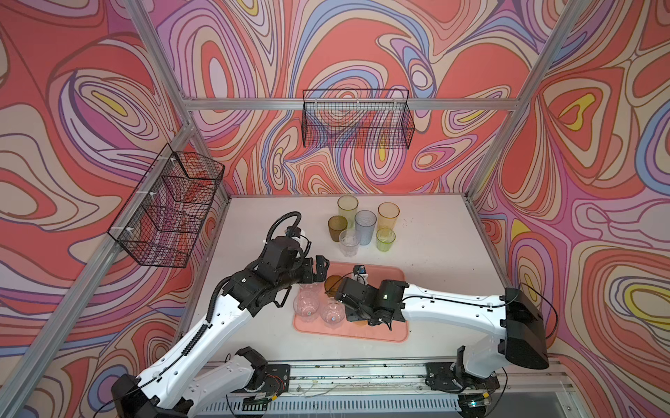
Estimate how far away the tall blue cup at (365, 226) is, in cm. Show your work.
Edges: (365, 208), (365, 245)
Real size ≈ 15.2 cm
Apparent size = 245 − 208 = 37 px
Focal length ≈ 260 px
Distance = focal length × real size / apparent size = 260 × 15.2 / 37 = 106.8 cm
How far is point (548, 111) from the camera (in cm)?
81.1
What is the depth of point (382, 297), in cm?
54.4
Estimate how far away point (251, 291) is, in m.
0.49
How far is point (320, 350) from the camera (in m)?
0.82
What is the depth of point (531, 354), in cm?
42.1
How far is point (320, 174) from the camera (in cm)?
118.1
